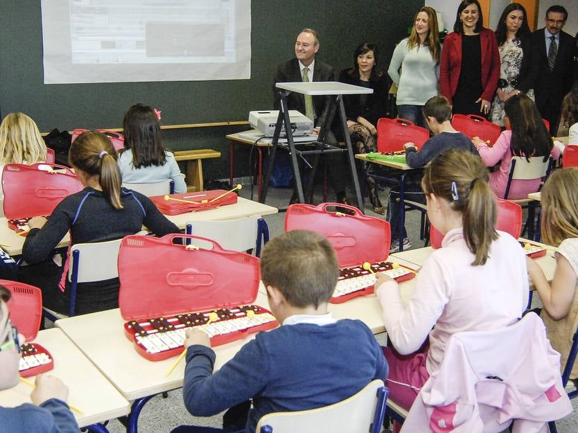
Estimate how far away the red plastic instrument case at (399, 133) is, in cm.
520.7
